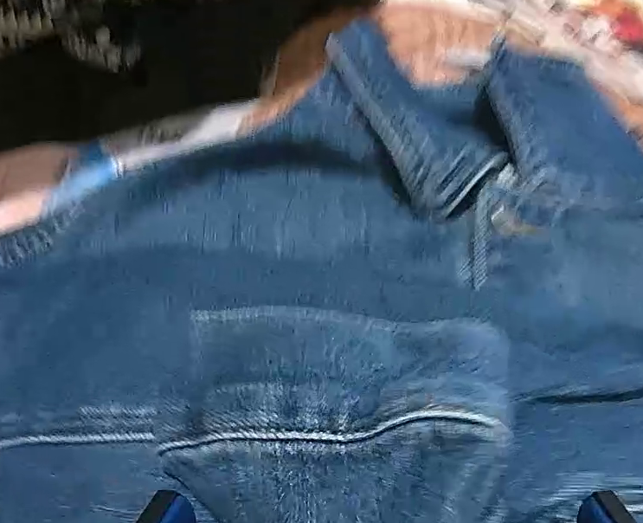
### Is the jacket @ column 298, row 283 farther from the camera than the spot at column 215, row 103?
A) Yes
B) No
B)

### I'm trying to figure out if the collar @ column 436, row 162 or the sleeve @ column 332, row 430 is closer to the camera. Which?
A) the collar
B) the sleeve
B)

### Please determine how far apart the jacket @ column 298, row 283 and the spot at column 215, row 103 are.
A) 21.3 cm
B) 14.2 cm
B)

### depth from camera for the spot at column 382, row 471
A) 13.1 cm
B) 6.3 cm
A)

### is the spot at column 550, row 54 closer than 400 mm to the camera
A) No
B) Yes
B)

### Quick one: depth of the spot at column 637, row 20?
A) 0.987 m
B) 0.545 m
B)

